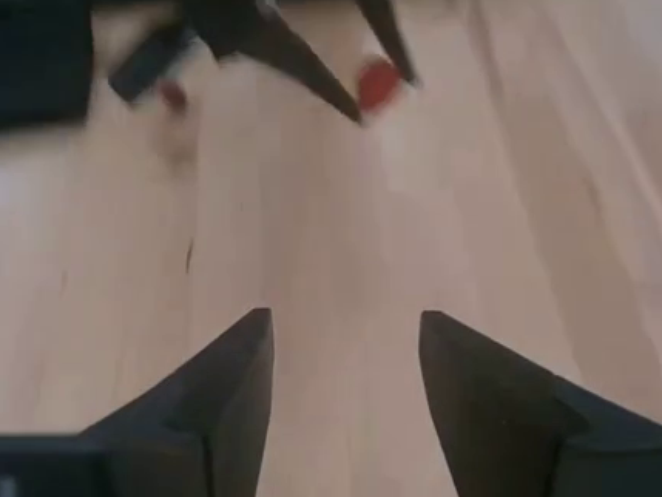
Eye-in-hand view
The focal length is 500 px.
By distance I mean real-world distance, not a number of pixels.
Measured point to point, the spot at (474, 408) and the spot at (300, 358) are 0.230 m apart.
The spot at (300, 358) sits 0.303 m from the camera.
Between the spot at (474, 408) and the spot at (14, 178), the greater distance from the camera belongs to the spot at (14, 178).
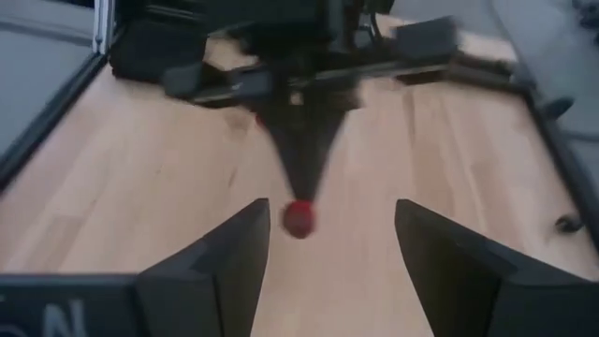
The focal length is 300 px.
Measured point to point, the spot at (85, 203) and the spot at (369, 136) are 0.365 m apart.
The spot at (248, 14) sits 0.168 m from the camera.
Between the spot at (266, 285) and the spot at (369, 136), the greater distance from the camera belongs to the spot at (369, 136).
